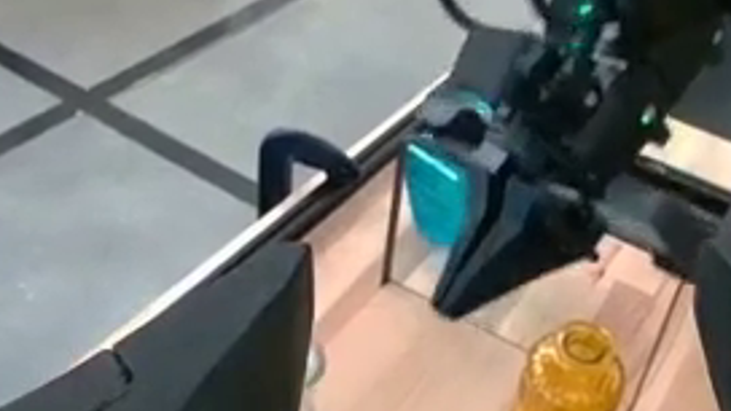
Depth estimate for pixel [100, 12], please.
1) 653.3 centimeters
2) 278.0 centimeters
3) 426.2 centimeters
2) 278.0 centimeters
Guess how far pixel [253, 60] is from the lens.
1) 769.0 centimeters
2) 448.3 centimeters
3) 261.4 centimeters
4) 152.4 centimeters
3) 261.4 centimeters
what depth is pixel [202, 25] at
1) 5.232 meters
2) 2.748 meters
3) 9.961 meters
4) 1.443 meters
2) 2.748 meters
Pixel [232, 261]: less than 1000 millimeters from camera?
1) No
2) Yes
2) Yes
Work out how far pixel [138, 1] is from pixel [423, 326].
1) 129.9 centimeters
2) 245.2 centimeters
2) 245.2 centimeters
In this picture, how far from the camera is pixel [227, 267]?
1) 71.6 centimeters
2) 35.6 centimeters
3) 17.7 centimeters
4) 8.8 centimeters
1) 71.6 centimeters
